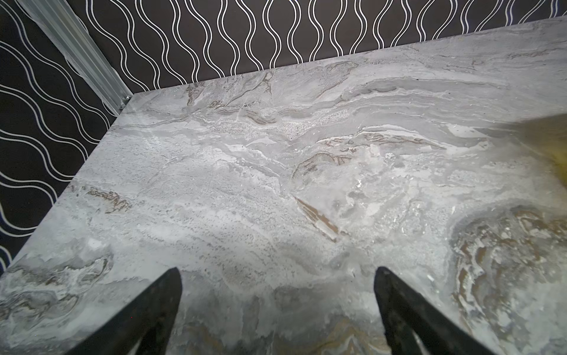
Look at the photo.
What is the distance between the camera and pixel (x=233, y=343)? Answer in cm. Leave out the unit.
=> 12.9
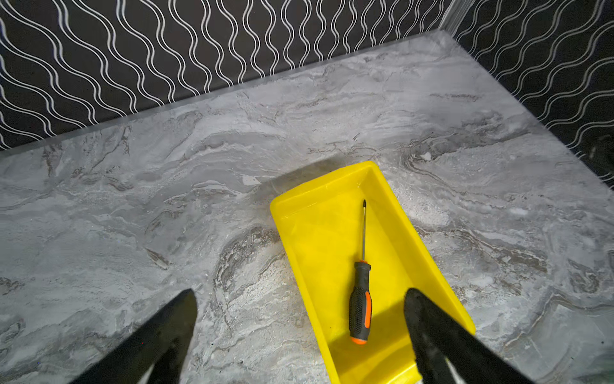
What is the distance between the camera and pixel (x=440, y=15)? Answer in cm. Leave out the unit.
=> 60.9
